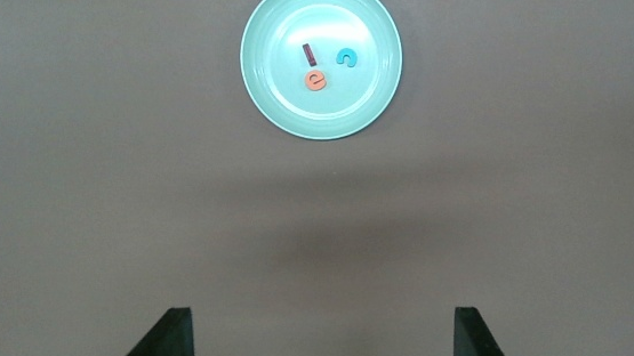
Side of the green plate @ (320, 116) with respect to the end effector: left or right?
left
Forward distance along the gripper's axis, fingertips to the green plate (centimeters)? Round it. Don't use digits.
forty-one centimetres
